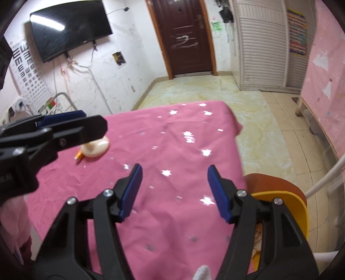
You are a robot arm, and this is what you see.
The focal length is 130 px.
Relative to the camera, the orange-brown chair seat @ (274, 183) sits at a depth of 0.396 m.
From the viewpoint of this photo, the spot at (235, 179) is 0.153 m away.
The small orange stub @ (78, 155) is at a depth of 0.242 m.
Going straight from the orange-brown chair seat @ (274, 183) to the spot at (171, 204) covers 0.483 m.
The distance from the camera to the spot at (118, 205) is 0.069 m.
Out of the spot at (266, 125) and the spot at (218, 53), the one further from the camera is the spot at (218, 53).
